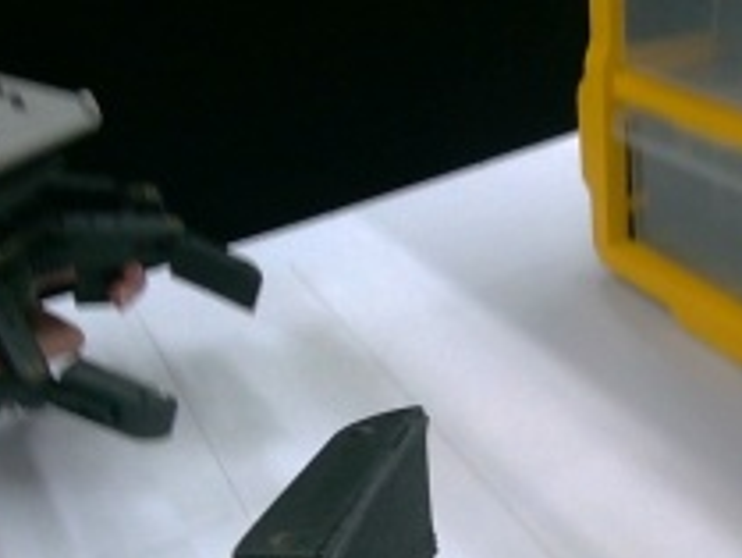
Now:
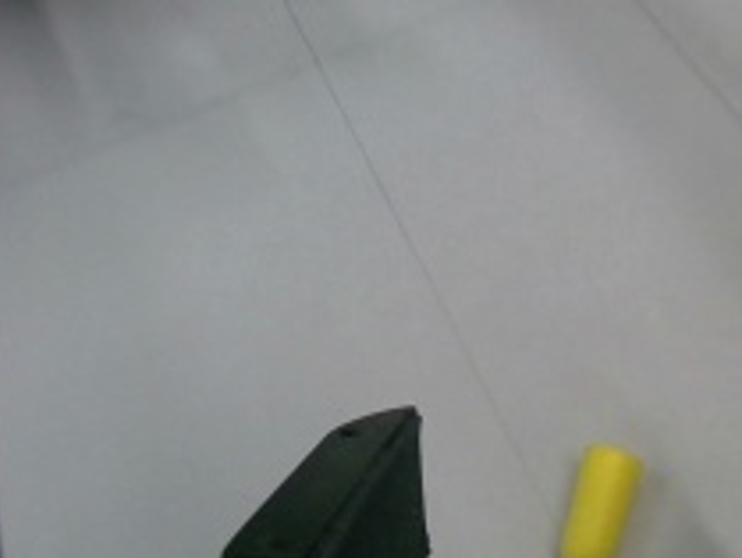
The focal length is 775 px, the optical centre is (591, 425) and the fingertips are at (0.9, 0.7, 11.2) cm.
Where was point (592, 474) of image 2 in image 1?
out of view
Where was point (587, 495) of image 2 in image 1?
out of view
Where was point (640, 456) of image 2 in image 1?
out of view
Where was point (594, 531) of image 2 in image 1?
out of view
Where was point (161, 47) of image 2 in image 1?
[131, 508]
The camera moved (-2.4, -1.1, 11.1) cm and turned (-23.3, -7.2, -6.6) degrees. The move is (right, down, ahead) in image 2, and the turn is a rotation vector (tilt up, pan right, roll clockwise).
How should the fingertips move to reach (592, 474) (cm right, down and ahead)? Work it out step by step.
Match in image 1: out of view, so can't triangulate
Depth by eye ≈ 15.0 cm
Right of the camera = (x - centre x) × depth / focal length = (592 - 591) × 15.0 / 775 = 0.0 cm
Down from the camera = (y - centre y) × depth / focal length = (474 - 425) × 15.0 / 775 = 0.9 cm
Offset = (right, down, depth) - fingertips = (0.0, 0.9, 15.0) - (0.9, 0.7, 11.2) = (-0.9, 0.2, 3.8) cm
If I closed now, would that point be between the fingertips? no
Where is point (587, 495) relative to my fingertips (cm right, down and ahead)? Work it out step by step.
Match in image 1: out of view, so can't triangulate
Depth by eye ≈ 14.9 cm
Right of the camera = (x - centre x) × depth / focal length = (587 - 591) × 14.9 / 775 = -0.1 cm
Down from the camera = (y - centre y) × depth / focal length = (495 - 425) × 14.9 / 775 = 1.3 cm
Offset = (right, down, depth) - fingertips = (-0.1, 1.3, 14.9) - (0.9, 0.7, 11.2) = (-1.0, 0.6, 3.7) cm
If I closed now, would that point be between the fingertips? no
